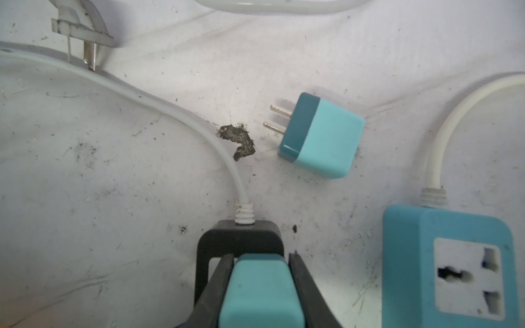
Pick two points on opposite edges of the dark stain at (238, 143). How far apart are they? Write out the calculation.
Actual size: about 2.7 cm
Edges: (228, 125), (246, 156)
Apparent size = sqrt((246 - 228)^2 + (156 - 125)^2) = 36 px
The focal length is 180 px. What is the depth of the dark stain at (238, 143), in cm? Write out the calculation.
Distance from the camera = focal length * actual size / apparent size = 180 * 2.7 / 36 = 13.5 cm
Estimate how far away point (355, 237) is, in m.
0.129
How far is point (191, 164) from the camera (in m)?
0.142
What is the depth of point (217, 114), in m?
0.147
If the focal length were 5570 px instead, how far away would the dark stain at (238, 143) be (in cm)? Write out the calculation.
Distance from the camera = focal length * actual size / apparent size = 5570 * 2.7 / 36 = 417.8 cm
